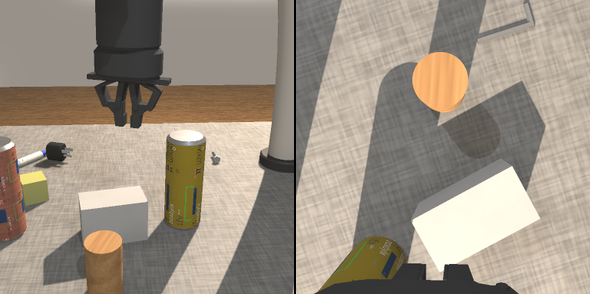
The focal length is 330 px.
closest between the block at (473,213) and the surface at (526,148): block at (473,213)
front-most of the hex key at (512,29), the cylinder at (440,81): cylinder
farther item, the surface at (553,286) vs the surface at (521,191): surface at (553,286)
